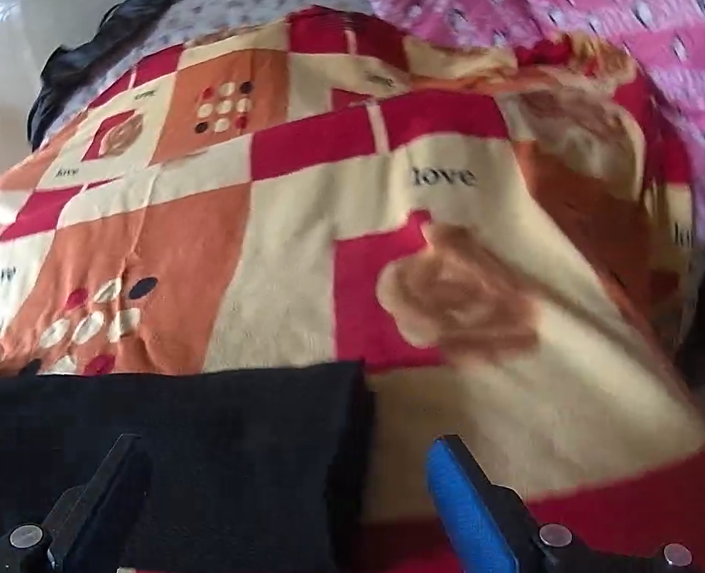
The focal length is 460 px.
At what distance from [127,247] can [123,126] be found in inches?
23.21

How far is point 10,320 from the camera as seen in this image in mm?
365

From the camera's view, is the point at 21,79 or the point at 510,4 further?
the point at 21,79

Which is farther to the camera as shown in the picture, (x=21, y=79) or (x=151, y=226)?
(x=21, y=79)

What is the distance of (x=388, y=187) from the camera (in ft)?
1.284

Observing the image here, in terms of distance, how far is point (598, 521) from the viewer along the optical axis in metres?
0.134

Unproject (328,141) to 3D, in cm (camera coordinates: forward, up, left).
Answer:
(43.4, 14.1, 2.1)

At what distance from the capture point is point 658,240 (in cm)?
44.8

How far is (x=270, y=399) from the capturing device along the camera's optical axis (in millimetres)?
191

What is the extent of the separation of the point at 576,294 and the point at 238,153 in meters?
0.351

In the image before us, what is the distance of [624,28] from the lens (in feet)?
2.156

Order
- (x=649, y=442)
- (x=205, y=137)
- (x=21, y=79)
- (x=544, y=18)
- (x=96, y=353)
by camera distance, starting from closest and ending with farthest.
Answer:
(x=649, y=442), (x=96, y=353), (x=205, y=137), (x=544, y=18), (x=21, y=79)

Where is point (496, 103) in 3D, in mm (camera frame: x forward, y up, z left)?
(427, 185, -151)

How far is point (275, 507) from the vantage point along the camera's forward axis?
0.481 ft

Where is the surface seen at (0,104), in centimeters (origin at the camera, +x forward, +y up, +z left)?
(126.8, 74.0, 129.3)

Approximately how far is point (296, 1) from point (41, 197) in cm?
72.6

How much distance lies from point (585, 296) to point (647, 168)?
0.338m

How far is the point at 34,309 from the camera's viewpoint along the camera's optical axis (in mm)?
370

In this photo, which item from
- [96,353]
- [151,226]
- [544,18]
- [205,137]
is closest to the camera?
[96,353]

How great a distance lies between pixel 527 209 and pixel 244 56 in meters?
0.772

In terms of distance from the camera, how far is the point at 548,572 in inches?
2.40

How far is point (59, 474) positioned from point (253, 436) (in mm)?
111

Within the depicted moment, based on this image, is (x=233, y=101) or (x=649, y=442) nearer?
(x=649, y=442)
